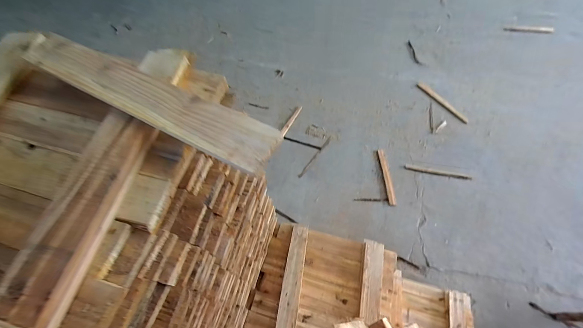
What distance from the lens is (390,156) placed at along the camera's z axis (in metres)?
2.28

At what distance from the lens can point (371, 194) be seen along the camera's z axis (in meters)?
2.11

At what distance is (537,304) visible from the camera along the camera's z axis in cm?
171.0

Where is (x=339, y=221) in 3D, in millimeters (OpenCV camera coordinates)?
(366, 445, 2089)

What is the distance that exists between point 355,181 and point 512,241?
1140mm

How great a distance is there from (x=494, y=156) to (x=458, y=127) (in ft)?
1.19

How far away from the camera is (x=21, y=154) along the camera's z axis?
16.49 inches

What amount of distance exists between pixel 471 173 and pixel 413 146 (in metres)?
0.49

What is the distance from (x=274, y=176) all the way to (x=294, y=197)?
9.21 inches

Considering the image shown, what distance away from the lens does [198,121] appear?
0.38m

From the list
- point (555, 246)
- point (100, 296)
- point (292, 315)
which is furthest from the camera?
point (555, 246)

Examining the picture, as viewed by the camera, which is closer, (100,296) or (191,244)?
(100,296)

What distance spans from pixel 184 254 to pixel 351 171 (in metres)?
1.87

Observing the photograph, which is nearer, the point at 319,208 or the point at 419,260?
the point at 419,260

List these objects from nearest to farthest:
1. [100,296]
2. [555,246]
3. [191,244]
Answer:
[100,296] < [191,244] < [555,246]

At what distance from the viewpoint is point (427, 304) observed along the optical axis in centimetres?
147.6

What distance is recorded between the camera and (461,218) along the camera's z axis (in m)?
2.00

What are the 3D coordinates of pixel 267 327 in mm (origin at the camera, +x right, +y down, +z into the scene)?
(-88, 611, 1013)

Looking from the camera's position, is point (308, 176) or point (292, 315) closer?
point (292, 315)

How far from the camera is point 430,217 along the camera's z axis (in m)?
2.02

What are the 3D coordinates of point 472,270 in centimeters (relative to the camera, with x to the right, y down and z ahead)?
(123.9, 72.7, 185.9)

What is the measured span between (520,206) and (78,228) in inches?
101.99

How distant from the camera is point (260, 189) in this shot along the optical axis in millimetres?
812
